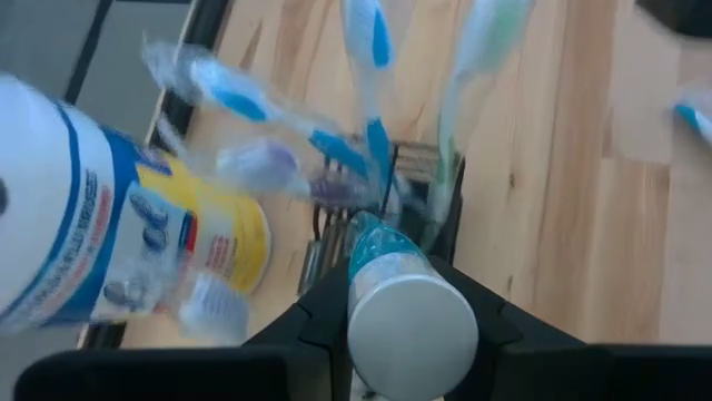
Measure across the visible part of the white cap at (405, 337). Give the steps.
True span ≈ 2.3 cm
Endpoints: (348, 337), (477, 337)
Span in the image = 477 − 348 = 129 px
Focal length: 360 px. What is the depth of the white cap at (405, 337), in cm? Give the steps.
Distance = focal length × true span ÷ span in the image = 360 × 2.3 ÷ 129 = 6.4 cm
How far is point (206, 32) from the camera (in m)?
0.358
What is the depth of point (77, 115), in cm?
15.2
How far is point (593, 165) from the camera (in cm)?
26.3
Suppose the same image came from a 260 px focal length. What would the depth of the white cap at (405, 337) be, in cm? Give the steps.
Distance = focal length × true span ÷ span in the image = 260 × 2.3 ÷ 129 = 4.6 cm
